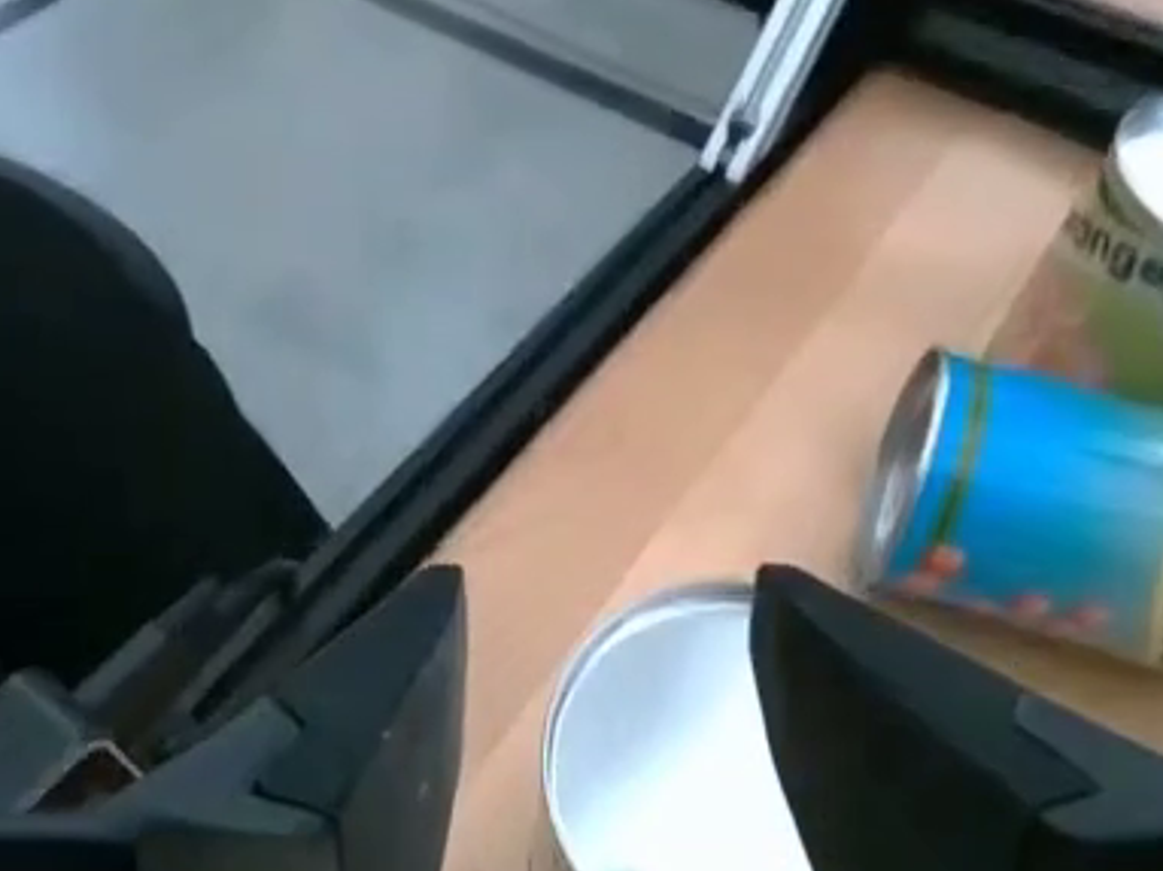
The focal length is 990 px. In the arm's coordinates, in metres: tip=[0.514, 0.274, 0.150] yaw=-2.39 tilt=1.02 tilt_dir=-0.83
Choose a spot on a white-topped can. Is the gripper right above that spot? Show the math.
White-topped can: pixel (693, 808)
Where the gripper would land: (585, 796)
Offset right in the image ~ 0.018 m
Offset up in the image ~ -0.002 m
Image right, in the arm's axes = (cos(yaw), sin(yaw)) = (cos(-2.39), sin(-2.39)) = (-0.731, -0.683)
Image up, in the arm's axes = (-sin(yaw), cos(yaw)) = (0.683, -0.731)
Move = offset right * image right + offset up * image up = 0.018 * (-0.731, -0.683) + (-0.002) * (0.683, -0.731) = (-0.015, -0.011) m
Goal = tip + move = (0.514, 0.274) + (-0.015, -0.011) = (0.499, 0.263) m
Distance to move = sqrt((-0.015)**2 + (-0.011)**2) = 0.019 m
Lined up (within 0.02 m)? 0.019 < 0.02, so yes
